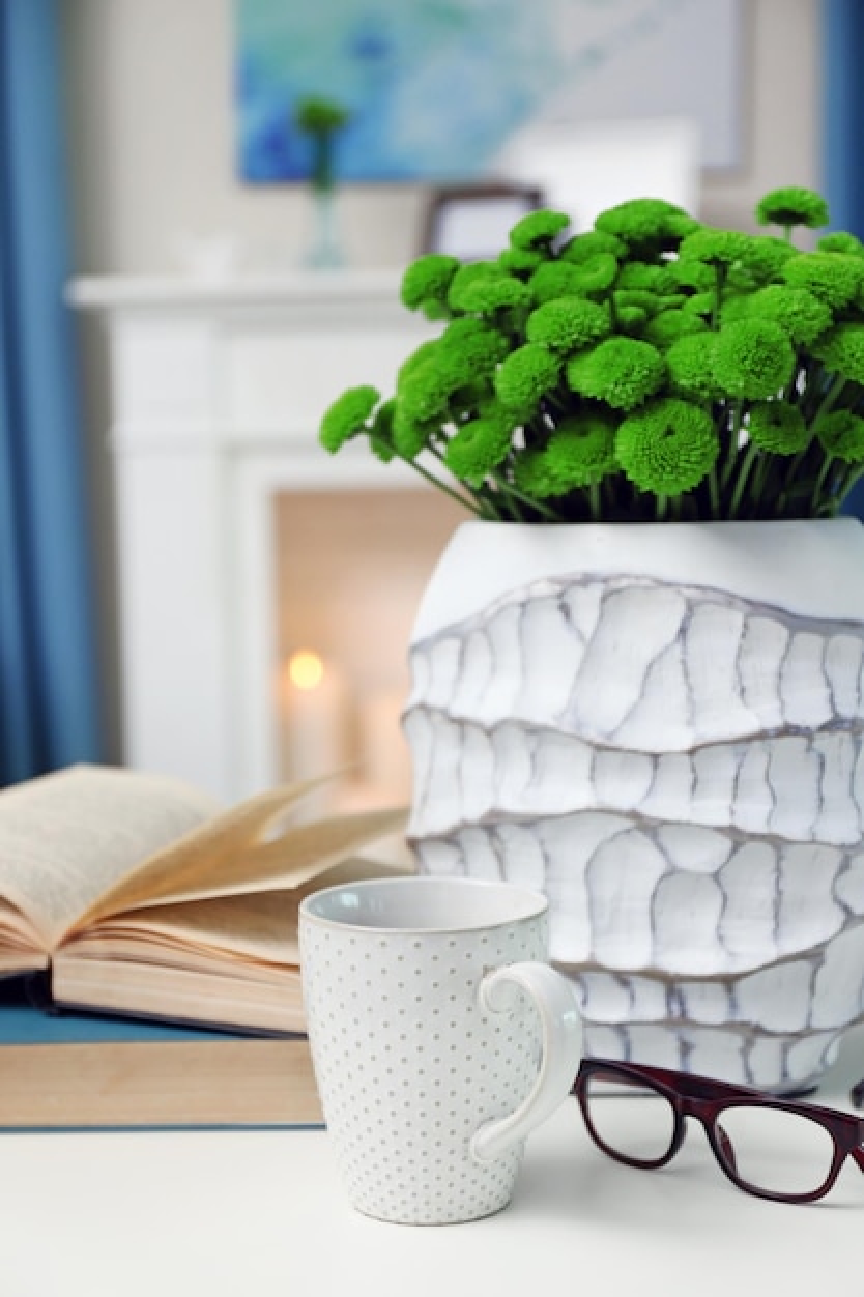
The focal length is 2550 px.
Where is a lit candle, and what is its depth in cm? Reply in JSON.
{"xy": [311, 717], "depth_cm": 287.7}
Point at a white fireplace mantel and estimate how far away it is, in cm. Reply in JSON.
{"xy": [222, 483], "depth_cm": 278.7}
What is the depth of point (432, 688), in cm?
111.6
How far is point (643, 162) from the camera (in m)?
2.754
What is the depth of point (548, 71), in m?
2.844
